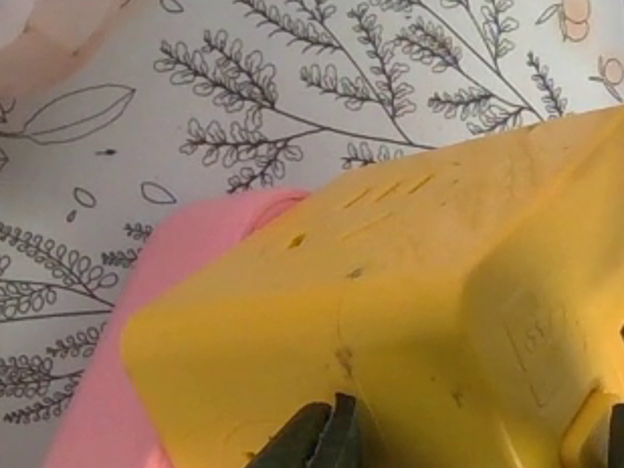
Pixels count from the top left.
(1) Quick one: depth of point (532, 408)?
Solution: 9.1 centimeters.
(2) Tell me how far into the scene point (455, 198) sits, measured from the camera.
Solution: 11.0 centimeters.
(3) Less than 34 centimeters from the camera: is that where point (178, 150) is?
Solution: Yes.
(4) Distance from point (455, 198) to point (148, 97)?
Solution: 8.4 centimeters.
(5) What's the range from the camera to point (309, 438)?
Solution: 8.5 centimeters.
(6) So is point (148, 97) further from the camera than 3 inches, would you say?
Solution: Yes.
